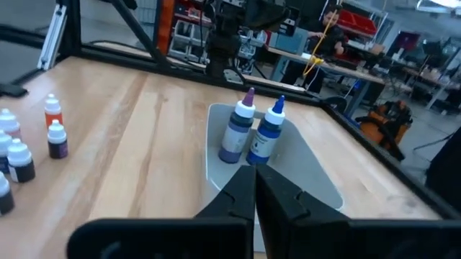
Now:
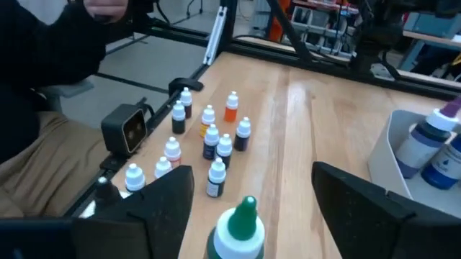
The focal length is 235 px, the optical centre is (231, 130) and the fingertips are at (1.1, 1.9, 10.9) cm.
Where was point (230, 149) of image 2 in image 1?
[27, 157]
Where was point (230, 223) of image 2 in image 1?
out of view
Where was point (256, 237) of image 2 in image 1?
out of view
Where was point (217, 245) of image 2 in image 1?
out of view
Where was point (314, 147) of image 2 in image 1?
[151, 146]
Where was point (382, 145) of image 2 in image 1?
[204, 136]
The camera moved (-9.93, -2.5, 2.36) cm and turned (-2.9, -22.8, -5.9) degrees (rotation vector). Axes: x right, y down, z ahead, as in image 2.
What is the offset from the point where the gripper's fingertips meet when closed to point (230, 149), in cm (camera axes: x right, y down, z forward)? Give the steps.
Same point in image 1: (27, 157)
Lens distortion: small
Without the rotation = (27, 157) rotated by (2.9, 22.8, 5.9) degrees = (153, 128)
Disparity in x = 153 − 230 = -77 px
Pixels from centre = 153 − 231 = -78 px
Depth = (focal length × move right − pixels from centre × move ahead) / disparity = (235 × (-9.93) − (-78) × 2.36) / (-77) = (-2333.55 − (-184.08)) / (-77) = -2149.47 / (-77) = 27.9 cm
Right of the camera = (x − centre x) × depth / focal length = (230 − 231) × 27.9 / 235 = -0.1 cm
Down from the camera = (y − centre y) × depth / focal length = (149 − 130) × 27.9 / 235 = 2.3 cm
Offset = (right, down, depth) − fingertips = (-0.1, 2.3, 27.9) − (1.1, 1.9, 10.9) = (-1.2, 0.4, 17.0) cm
Is that point where the fingertips would close? no
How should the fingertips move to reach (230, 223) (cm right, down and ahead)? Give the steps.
Same point in image 1: out of view, so can't triangulate
Depth by eye ≈ 12.3 cm
Right of the camera = (x − centre x) × depth / focal length = (230 − 231) × 12.3 / 235 = -0.1 cm
Down from the camera = (y − centre y) × depth / focal length = (223 − 130) × 12.3 / 235 = 4.9 cm
Offset = (right, down, depth) − fingertips = (-0.1, 4.9, 12.3) − (1.1, 1.9, 10.9) = (-1.2, 3.0, 1.4) cm
Is that point where the fingertips would close? no
